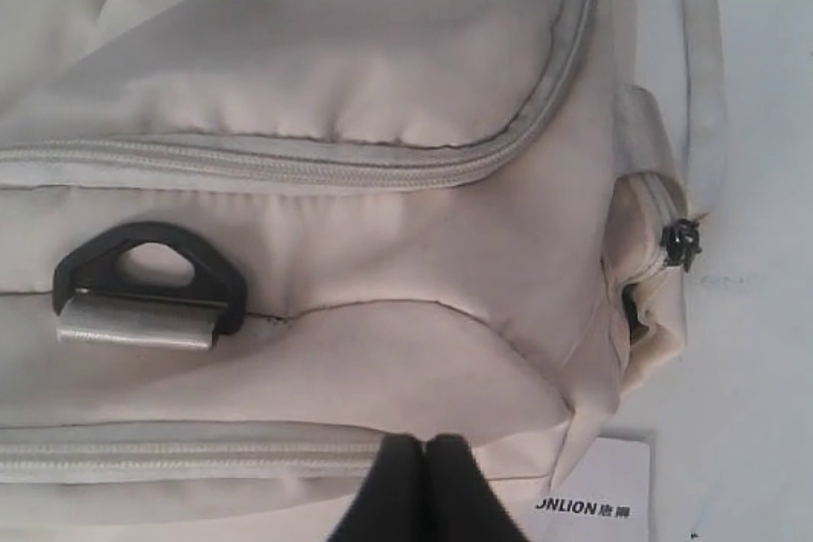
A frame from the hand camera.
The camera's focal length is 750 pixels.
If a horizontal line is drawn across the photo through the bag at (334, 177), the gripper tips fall below it.
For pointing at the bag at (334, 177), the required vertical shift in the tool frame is up.
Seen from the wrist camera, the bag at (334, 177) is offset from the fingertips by 2 cm to the left.
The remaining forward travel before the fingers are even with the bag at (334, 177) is 10 cm.
